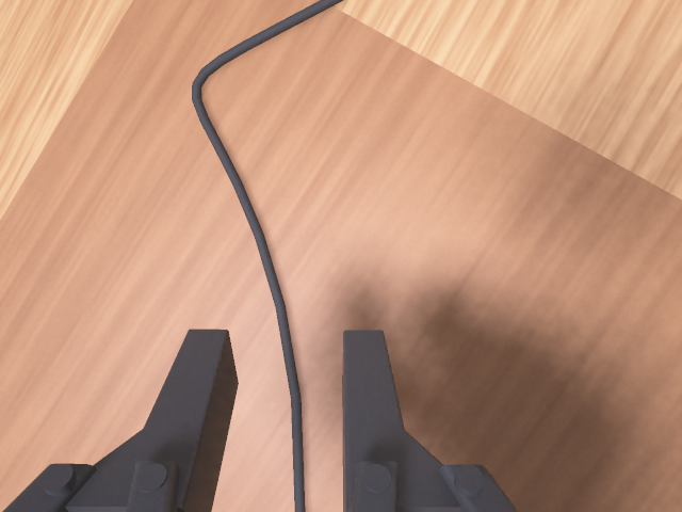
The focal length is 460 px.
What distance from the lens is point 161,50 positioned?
0.672 feet

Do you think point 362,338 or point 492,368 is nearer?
point 362,338

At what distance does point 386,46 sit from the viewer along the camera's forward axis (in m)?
0.186

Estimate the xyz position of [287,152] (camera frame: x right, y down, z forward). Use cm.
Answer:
(-2.2, -4.3, 19.1)

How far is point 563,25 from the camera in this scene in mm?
175

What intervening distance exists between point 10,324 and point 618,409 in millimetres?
254

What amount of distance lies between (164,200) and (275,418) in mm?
103

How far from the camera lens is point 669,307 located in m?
0.162

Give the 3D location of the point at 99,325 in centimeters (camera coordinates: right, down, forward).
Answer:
(-10.6, 3.1, 20.3)

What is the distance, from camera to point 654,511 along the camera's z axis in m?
0.160

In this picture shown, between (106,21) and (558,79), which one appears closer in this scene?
(558,79)

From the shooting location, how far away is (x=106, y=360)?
0.661 feet

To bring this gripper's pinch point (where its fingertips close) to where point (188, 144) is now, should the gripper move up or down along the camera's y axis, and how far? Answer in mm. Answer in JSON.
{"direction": "up", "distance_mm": 73}

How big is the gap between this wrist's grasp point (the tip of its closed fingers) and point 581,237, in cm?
12.0

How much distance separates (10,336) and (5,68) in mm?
126

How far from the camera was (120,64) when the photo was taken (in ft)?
0.683

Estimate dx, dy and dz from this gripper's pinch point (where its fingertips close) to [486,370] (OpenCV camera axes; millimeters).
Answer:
(67, 18, 62)

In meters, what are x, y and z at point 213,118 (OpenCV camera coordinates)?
(-0.054, -0.059, 0.198)

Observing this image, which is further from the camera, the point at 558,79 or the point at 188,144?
the point at 188,144

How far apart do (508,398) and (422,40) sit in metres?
0.142

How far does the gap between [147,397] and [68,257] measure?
7.2cm

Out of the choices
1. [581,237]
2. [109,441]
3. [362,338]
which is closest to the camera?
[362,338]

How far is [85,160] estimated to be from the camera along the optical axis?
0.209 meters

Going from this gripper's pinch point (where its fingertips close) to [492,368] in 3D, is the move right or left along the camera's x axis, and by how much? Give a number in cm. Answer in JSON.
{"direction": "right", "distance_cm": 6.9}

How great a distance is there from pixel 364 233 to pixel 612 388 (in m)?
0.105

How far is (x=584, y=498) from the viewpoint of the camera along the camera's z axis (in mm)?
164

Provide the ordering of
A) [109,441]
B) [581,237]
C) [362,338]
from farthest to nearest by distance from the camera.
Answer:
[109,441]
[581,237]
[362,338]
